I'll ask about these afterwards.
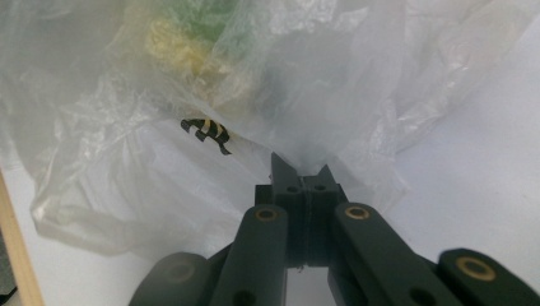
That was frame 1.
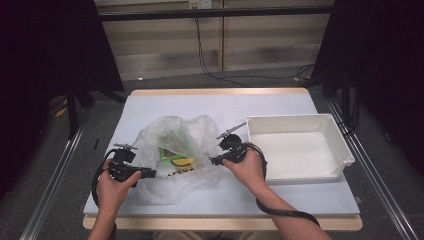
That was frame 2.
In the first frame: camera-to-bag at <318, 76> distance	13.6 centimeters
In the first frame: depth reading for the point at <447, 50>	13.3 centimeters
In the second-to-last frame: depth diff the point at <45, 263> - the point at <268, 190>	8.7 centimeters
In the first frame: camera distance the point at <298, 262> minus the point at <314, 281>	-3.8 centimeters
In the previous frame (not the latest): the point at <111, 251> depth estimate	16.5 centimeters
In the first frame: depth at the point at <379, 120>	12.9 centimeters
